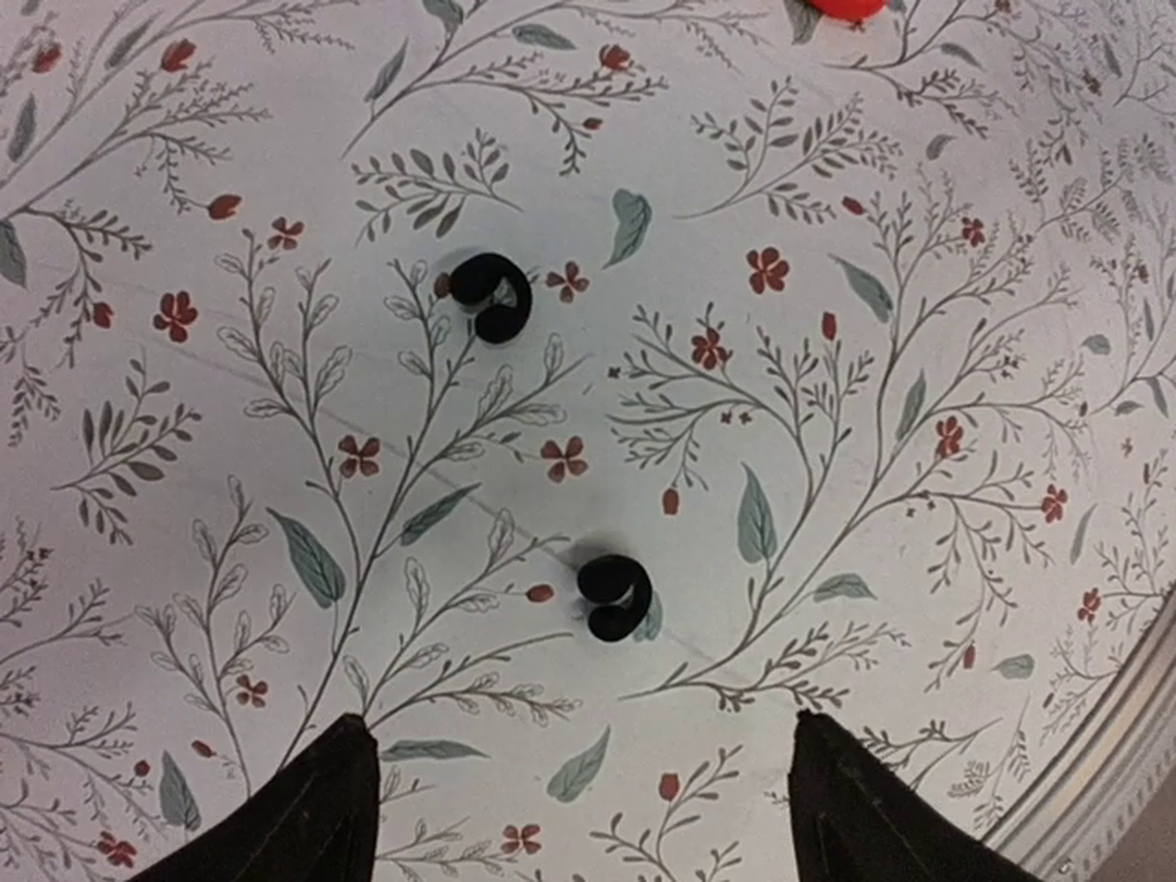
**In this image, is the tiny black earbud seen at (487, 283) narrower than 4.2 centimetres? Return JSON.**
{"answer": true}

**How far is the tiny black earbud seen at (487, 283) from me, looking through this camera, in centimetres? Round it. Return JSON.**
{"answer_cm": 18}

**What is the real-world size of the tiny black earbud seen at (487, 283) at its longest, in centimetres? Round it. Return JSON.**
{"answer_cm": 3}

